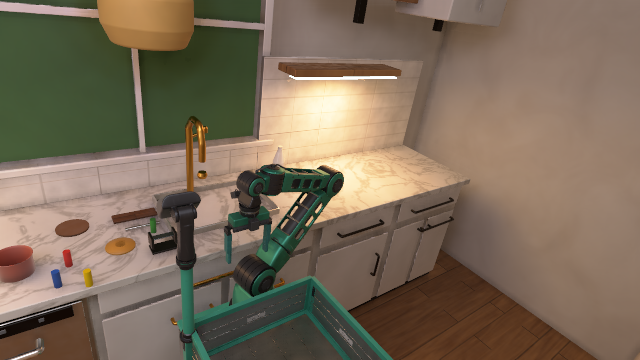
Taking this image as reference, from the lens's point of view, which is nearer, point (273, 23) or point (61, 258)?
point (61, 258)

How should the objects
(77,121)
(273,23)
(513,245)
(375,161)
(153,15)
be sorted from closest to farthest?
(153,15)
(77,121)
(273,23)
(375,161)
(513,245)

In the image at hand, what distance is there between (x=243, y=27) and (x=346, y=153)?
1.158 m

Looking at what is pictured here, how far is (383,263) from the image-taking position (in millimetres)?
2499

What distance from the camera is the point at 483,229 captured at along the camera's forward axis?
3.025 m

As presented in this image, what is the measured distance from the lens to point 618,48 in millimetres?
2144

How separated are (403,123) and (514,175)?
89.7 centimetres

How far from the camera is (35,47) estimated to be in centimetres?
145.0

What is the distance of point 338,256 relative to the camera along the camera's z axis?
2121mm

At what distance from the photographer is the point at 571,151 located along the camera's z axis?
7.952 ft

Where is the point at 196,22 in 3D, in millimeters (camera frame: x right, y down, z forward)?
(-573, -731, 1732)

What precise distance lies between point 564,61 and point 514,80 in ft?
1.064

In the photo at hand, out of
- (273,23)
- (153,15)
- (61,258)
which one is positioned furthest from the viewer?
(273,23)

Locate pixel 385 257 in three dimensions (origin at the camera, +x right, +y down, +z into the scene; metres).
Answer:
(0.435, 0.515, 2.479)

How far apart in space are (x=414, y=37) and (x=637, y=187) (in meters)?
1.729

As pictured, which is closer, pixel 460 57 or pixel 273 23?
pixel 273 23

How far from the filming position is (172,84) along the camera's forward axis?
1.811 meters

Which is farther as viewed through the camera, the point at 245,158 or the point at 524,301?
the point at 524,301

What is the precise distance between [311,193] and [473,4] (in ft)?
4.841

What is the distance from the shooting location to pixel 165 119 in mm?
1866

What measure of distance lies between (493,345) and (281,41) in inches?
93.86

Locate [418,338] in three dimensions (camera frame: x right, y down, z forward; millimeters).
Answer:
(647, 1041, 2453)

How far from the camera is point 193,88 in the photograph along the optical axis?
188.0cm
